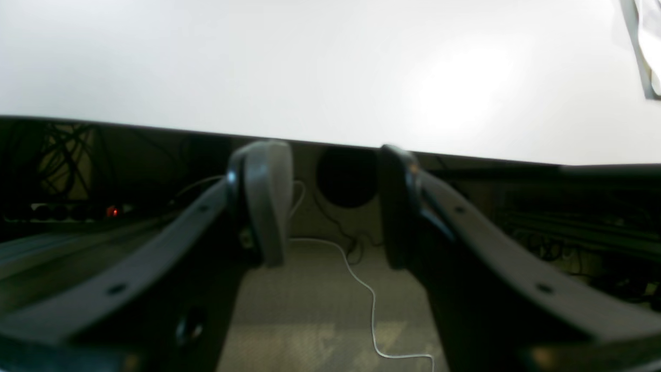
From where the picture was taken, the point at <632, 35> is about twenty-eight centimetres away.
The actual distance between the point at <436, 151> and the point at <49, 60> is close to twenty-seven centimetres.
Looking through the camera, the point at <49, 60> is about nineteen centimetres away.
